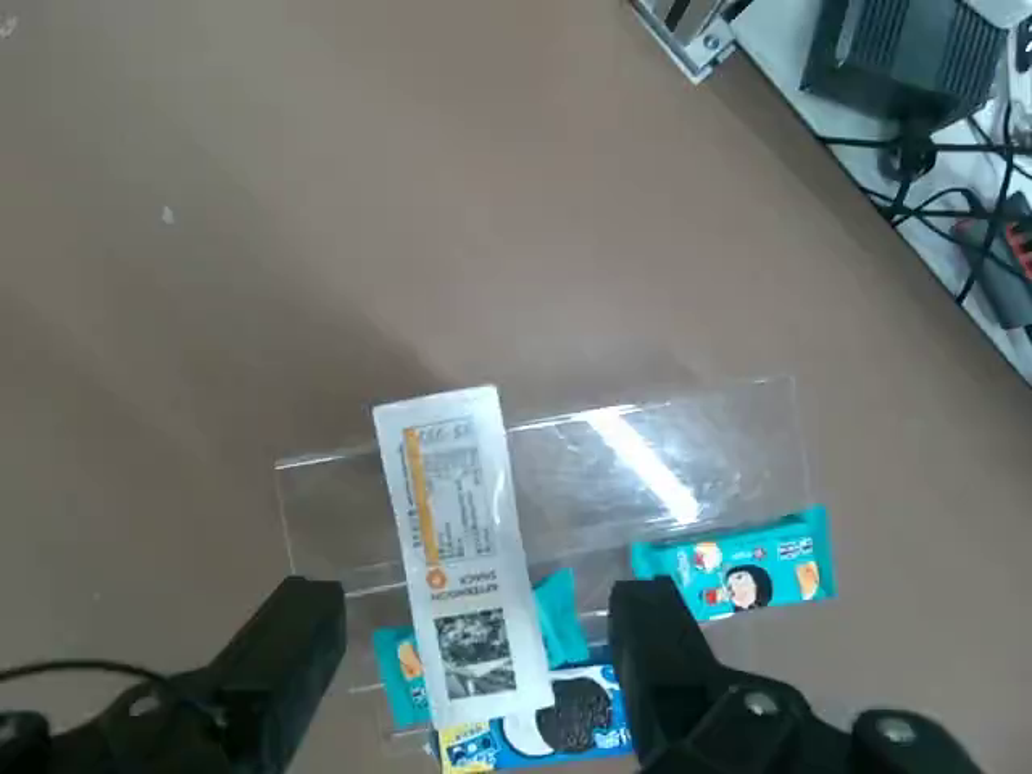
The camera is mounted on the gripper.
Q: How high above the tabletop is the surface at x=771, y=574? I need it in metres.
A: 0.128 m
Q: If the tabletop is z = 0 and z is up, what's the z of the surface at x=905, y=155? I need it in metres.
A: 0.015 m
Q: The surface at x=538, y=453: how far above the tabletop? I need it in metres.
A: 0.142 m
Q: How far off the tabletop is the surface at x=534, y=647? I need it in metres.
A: 0.308 m
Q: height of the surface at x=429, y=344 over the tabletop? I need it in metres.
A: 0.000 m
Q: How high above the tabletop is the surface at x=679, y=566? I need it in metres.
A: 0.127 m
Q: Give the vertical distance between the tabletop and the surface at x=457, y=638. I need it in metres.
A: 0.308 m
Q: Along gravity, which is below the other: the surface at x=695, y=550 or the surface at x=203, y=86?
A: The surface at x=203, y=86
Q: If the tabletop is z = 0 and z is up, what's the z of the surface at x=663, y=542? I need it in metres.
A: 0.120 m
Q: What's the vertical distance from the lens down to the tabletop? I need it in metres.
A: 0.482 m
